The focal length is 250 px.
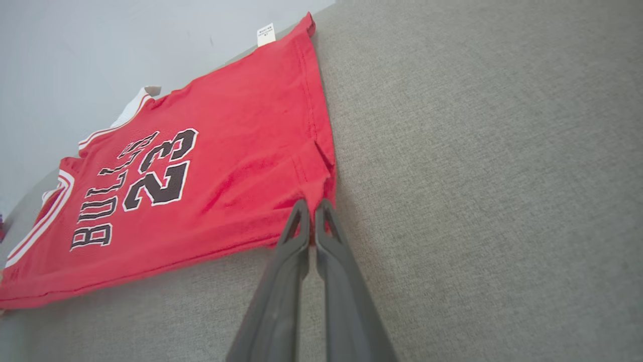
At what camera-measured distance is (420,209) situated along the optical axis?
0.464 ft

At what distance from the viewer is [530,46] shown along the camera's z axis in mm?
165

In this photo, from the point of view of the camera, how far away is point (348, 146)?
0.583ft

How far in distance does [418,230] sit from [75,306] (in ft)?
0.97

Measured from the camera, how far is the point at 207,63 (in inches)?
21.21

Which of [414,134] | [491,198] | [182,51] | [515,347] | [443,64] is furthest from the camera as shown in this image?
[182,51]

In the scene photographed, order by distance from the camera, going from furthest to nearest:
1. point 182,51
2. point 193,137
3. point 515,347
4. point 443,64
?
point 182,51, point 193,137, point 443,64, point 515,347

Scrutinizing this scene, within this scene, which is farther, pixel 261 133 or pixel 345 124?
pixel 261 133

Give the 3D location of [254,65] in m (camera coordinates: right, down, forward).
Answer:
(-0.078, -0.157, 0.284)

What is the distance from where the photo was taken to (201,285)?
17.0 centimetres

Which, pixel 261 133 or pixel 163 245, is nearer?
pixel 163 245

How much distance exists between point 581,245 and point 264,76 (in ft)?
0.93

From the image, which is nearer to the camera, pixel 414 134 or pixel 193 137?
pixel 414 134

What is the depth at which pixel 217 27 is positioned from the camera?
49.1 cm

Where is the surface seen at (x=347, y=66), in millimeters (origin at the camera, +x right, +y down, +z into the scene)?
(24, -125, 228)

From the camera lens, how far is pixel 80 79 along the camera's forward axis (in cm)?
51.9

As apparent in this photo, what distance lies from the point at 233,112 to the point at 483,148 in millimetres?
223

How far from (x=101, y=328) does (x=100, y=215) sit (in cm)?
12.1

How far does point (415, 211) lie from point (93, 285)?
0.25m

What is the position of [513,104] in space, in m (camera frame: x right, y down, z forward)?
(0.119, -0.058, 0.147)

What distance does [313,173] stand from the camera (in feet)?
0.56

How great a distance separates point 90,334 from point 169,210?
0.382ft

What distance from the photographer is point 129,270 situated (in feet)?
0.59
